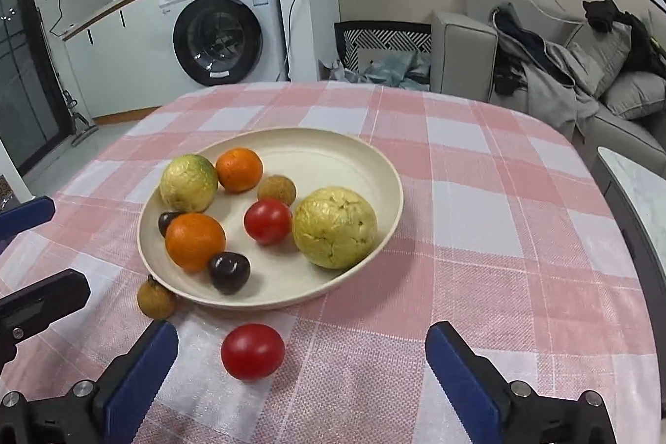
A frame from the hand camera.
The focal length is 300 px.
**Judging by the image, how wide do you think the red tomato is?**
32 mm

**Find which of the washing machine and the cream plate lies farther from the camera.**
the washing machine

